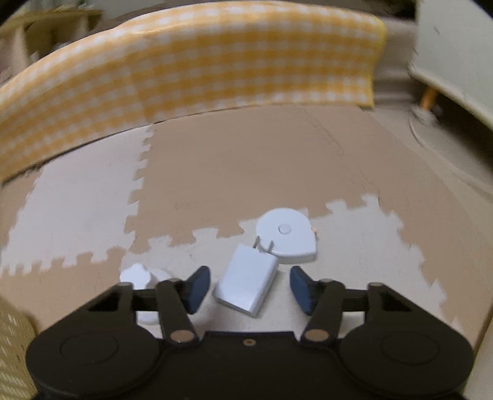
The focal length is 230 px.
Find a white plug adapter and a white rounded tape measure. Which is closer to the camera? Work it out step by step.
White plug adapter: at (247, 284), depth ≈ 15.9 cm
White rounded tape measure: at (287, 234), depth ≈ 19.5 cm
Compare the depths: 15.9 < 19.5
Answer: white plug adapter
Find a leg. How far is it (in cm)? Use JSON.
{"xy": [428, 98], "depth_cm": 40.0}
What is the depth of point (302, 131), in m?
0.347
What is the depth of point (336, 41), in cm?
31.8
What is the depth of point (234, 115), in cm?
39.5
